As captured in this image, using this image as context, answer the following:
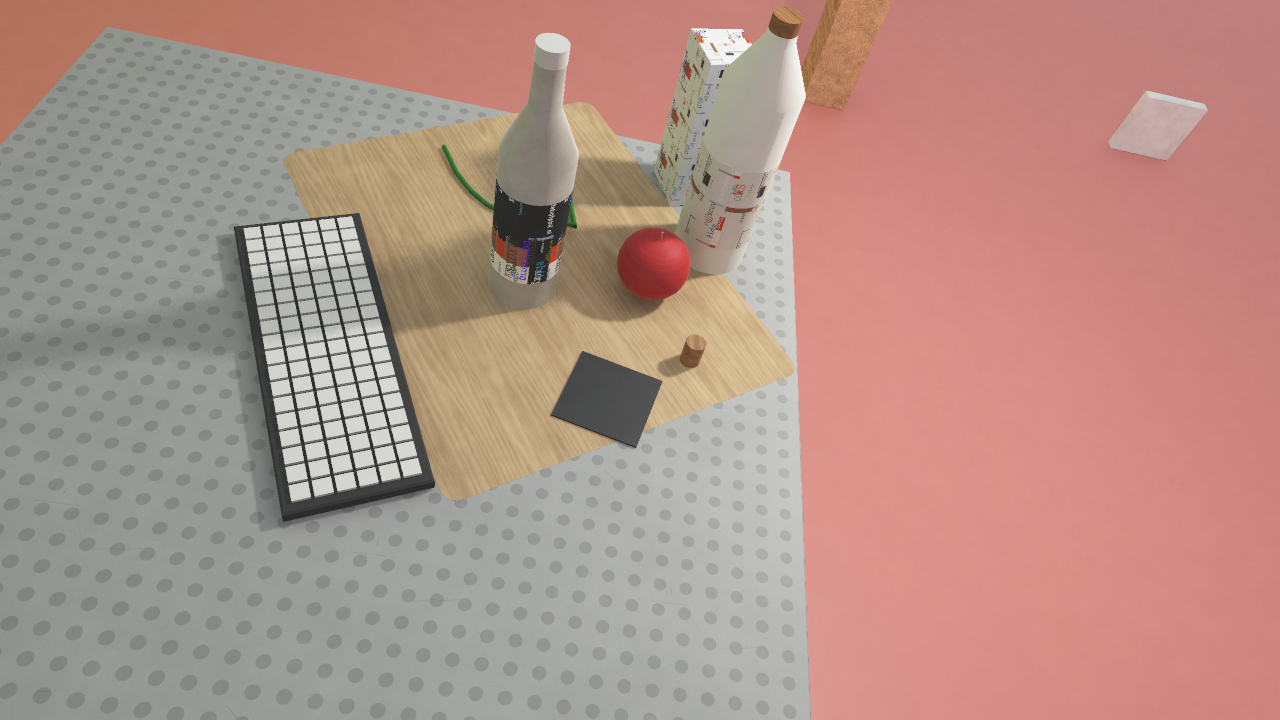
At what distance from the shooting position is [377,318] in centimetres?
89.5

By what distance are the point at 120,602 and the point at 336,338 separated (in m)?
0.296

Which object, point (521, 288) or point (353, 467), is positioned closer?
point (353, 467)

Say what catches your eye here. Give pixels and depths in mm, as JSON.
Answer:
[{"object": "keyboard", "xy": [328, 367], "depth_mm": 843}, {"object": "bottle", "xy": [743, 146], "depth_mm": 906}]

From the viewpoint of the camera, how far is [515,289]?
36.79 inches

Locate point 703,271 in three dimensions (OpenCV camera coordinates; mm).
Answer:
(76, -105, 1047)

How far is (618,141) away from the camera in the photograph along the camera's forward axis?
117.4 centimetres

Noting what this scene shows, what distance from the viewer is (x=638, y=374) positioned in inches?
36.60

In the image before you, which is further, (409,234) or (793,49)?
(409,234)

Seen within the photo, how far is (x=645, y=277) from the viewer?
951mm

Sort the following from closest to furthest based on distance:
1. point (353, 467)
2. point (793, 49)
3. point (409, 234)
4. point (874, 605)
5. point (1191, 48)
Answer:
point (353, 467), point (793, 49), point (409, 234), point (874, 605), point (1191, 48)

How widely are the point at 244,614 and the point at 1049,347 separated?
6.868 feet

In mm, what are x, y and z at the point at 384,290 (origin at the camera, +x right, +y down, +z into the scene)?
(-272, -74, 937)

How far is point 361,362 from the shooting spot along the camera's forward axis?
854mm

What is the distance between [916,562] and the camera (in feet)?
5.861

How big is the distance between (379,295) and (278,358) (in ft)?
0.408

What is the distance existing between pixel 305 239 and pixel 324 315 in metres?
0.110

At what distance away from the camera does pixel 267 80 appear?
43.88 inches
